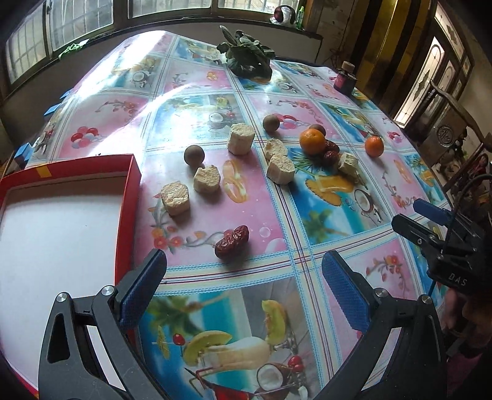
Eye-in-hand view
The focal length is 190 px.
the plant @ (248,58) range from camera (millimetres):
332
the date @ (238,238)/the brown round fruit @ (193,153) closer to camera:
date
estimated 3D distance, the plant @ (248,58) to the date @ (238,238) (millimetres):
392
the date @ (238,238) width across (millimetres):
14
